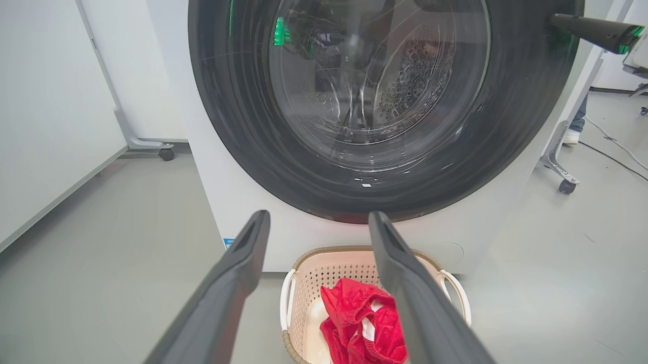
the point at (82, 285) observed depth = 55.7 centimeters.
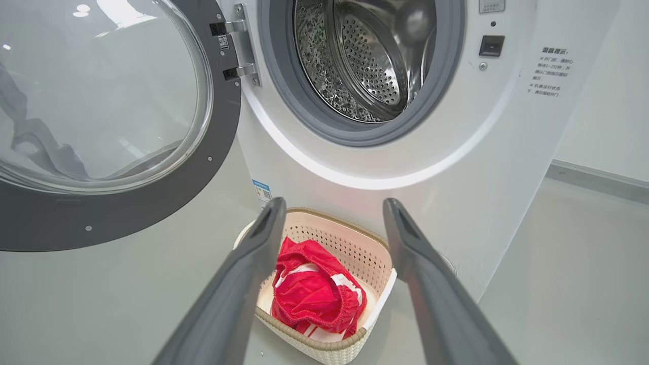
the point at (98, 14) observed depth = 28.1 centimeters.
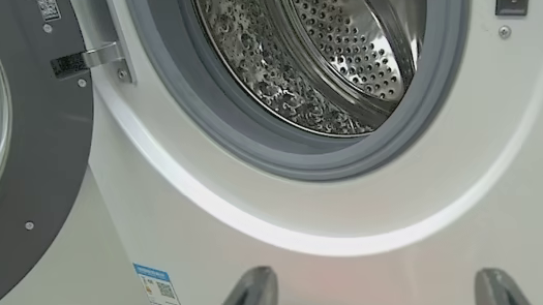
the point at (88, 61) observed depth = 51.9 centimeters.
